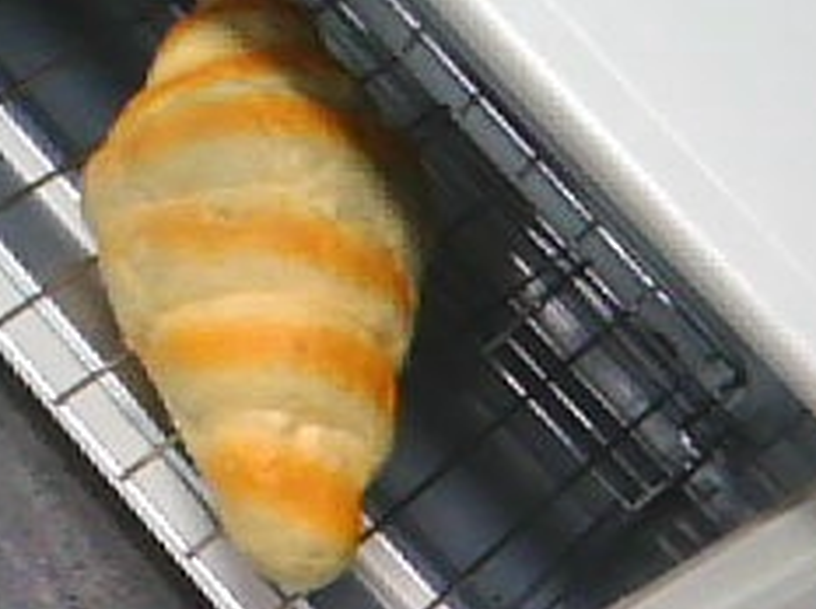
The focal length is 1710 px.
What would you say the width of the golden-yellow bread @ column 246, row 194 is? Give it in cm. About 7.1 centimetres.
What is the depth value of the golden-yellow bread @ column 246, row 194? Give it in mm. About 379 millimetres.
